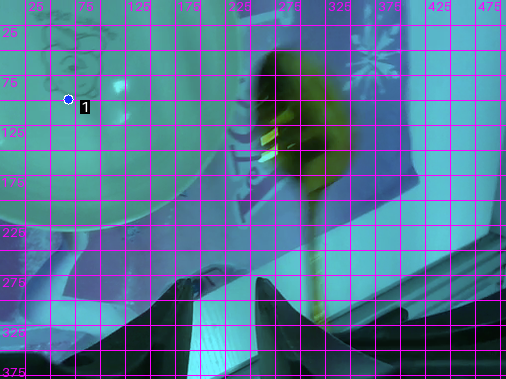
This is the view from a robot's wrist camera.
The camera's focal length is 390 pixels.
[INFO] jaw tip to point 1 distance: 16 cm
